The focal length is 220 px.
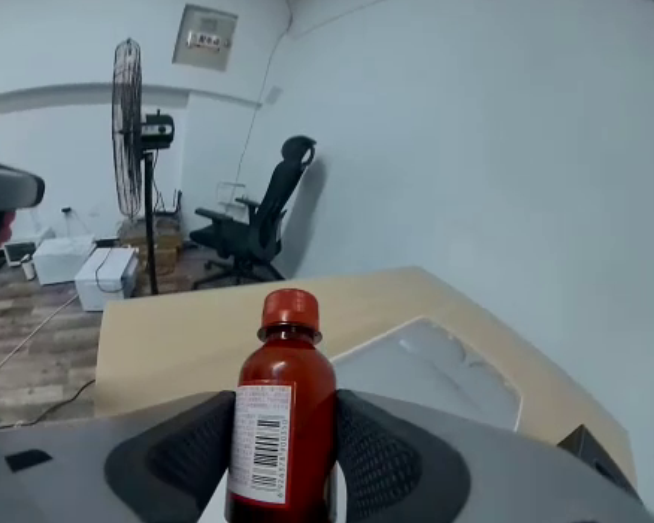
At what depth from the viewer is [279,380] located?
82 mm

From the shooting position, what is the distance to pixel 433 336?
31.6 centimetres

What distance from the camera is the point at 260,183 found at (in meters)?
1.902

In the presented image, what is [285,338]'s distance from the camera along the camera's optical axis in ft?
0.314

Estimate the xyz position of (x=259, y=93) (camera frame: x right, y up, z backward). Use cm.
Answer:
(-54.8, 150.7, -170.7)

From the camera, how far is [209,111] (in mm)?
1561

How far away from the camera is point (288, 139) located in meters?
1.141

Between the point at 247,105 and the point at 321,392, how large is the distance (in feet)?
7.503

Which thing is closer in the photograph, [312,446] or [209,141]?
[312,446]

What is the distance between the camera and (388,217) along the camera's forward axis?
109.3cm

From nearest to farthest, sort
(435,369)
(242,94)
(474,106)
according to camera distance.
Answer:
(435,369) → (474,106) → (242,94)

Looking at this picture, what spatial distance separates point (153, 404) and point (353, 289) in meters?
0.469

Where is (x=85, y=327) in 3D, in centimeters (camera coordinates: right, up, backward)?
(-136.9, -36.3, -82.0)

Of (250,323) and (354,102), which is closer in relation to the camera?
(250,323)

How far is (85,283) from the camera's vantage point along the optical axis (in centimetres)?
84.3

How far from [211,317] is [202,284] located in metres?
1.320

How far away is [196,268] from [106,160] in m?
1.201
